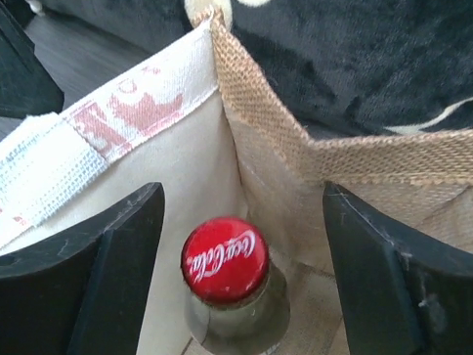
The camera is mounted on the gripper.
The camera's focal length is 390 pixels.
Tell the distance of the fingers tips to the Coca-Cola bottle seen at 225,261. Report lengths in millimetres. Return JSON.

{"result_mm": 34}

